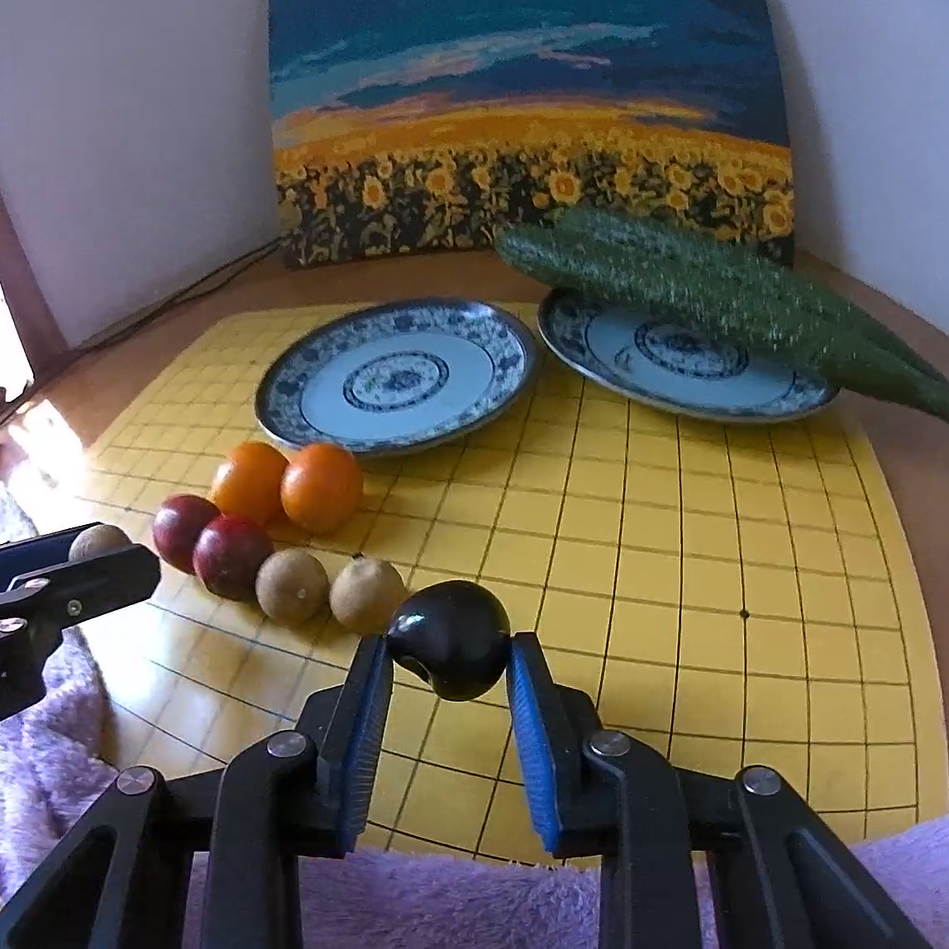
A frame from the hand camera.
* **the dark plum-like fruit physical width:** 28 mm
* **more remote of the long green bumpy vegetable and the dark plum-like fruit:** the long green bumpy vegetable
